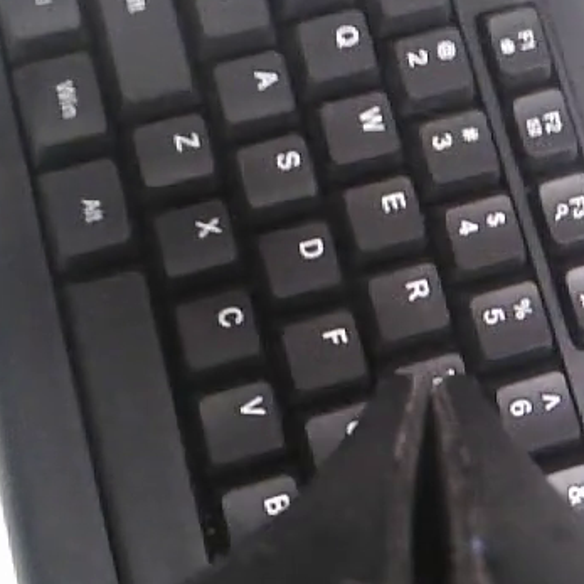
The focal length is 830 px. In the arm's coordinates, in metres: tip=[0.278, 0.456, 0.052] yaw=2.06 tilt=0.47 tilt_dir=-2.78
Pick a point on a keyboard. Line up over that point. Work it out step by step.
Keyboard: at (293, 145)
Spot straight below the gripper: (406, 442)
Gap right in the picture ~ -0.024 m
Gap up in the picture ~ 0.060 m
Picture right, in the arm's axes = (cos(yaw), sin(yaw)) = (cos(2.06), sin(2.06)) = (-0.470, 0.883)
Picture up, in the arm's axes = (-sin(yaw), cos(yaw)) = (-0.883, -0.470)
Move = gap right * picture right + gap up * picture up = -0.024 * (-0.470, 0.883) + 0.060 * (-0.883, -0.470) = (-0.042, -0.049) m
New position = tip + move = (0.278, 0.456) + (-0.042, -0.049) = (0.236, 0.407) m
Distance to move = sqrt((-0.042)**2 + (-0.049)**2) = 0.065 m
Lined up already (within 0.02 m)? 0.065 >= 0.02, so no
